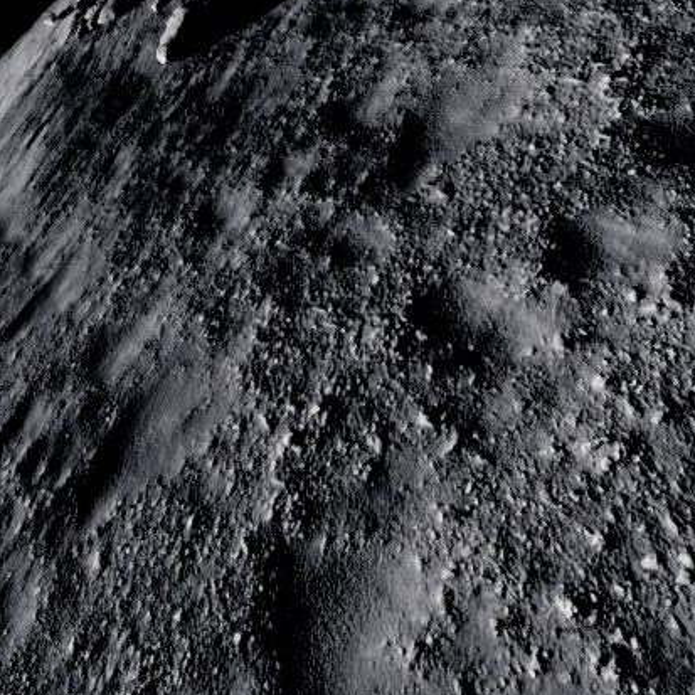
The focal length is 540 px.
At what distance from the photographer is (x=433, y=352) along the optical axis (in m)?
3.78

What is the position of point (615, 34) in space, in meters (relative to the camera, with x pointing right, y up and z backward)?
(2.49, 2.92, -4.97)

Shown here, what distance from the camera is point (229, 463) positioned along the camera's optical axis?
4.05 metres

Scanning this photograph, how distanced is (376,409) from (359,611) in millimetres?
1272

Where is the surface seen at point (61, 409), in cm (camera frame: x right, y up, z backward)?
(-300, -65, -566)

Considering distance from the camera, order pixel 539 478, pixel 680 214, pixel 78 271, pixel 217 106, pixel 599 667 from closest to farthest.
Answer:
1. pixel 599 667
2. pixel 539 478
3. pixel 680 214
4. pixel 78 271
5. pixel 217 106

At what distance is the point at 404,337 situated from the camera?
13.1 feet

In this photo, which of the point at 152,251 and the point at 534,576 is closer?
the point at 534,576

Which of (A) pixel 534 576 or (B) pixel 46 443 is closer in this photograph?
(A) pixel 534 576

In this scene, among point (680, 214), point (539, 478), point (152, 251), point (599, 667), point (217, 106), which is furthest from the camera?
point (217, 106)

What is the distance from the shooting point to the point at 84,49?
48.9 ft

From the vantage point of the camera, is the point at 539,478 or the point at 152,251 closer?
the point at 539,478

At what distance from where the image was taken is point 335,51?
8130mm

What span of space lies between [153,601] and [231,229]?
413cm

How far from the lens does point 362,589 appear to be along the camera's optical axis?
9.81 feet

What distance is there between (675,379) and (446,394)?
4.20 ft

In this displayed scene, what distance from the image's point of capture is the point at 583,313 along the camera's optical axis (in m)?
3.41

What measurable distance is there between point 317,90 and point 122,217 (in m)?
3.47

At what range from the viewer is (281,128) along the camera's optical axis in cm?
750

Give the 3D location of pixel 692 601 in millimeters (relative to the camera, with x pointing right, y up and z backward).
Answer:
(1447, -1063, -2280)

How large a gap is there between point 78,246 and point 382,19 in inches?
226

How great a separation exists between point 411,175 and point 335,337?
1.99 metres

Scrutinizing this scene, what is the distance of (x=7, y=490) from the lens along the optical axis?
5.20 m
